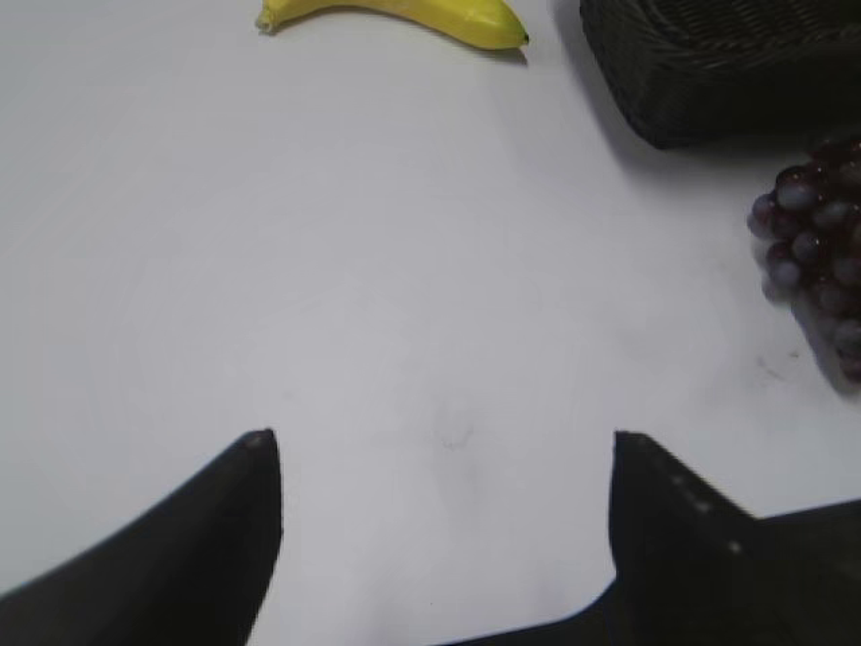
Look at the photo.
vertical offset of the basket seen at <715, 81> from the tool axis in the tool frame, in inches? Go 2.3 inches up.
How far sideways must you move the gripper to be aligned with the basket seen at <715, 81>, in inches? About 5.8 inches right.
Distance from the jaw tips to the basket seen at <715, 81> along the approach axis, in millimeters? Roughly 278 millimeters ahead of the tips.
